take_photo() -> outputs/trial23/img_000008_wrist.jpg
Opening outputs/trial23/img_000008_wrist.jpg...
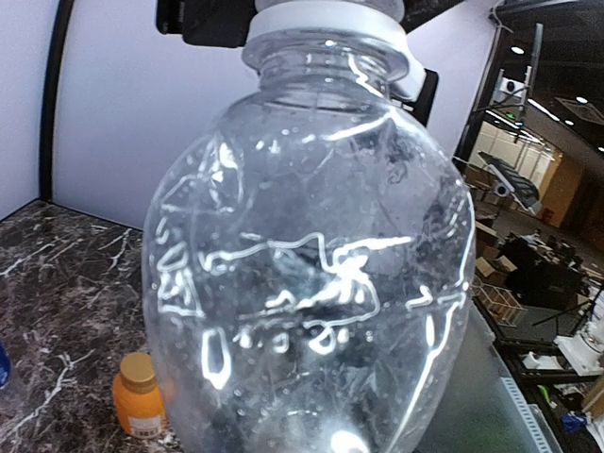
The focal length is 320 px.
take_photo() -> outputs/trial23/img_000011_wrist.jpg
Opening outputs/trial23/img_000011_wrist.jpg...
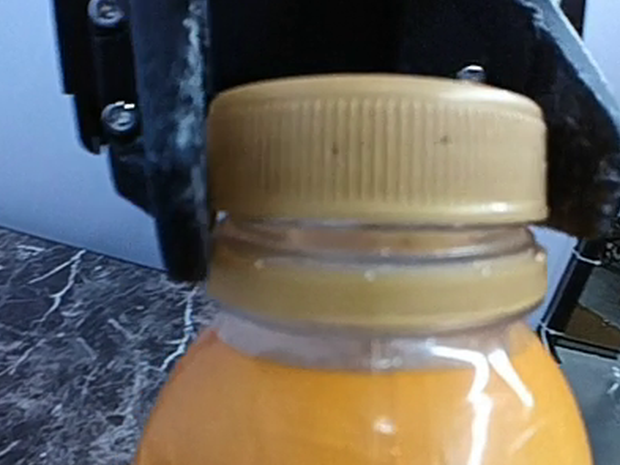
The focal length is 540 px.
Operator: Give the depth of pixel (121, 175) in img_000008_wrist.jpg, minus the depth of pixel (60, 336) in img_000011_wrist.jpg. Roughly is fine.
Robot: 0.18 meters
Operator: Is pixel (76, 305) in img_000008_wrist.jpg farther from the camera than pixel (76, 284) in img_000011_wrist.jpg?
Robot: No
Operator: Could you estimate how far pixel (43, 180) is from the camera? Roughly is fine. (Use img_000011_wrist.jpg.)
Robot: About 0.77 meters
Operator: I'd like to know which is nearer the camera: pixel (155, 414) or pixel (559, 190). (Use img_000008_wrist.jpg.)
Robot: Pixel (155, 414)
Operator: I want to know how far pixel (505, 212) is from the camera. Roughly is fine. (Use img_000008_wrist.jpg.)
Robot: About 4.04 meters
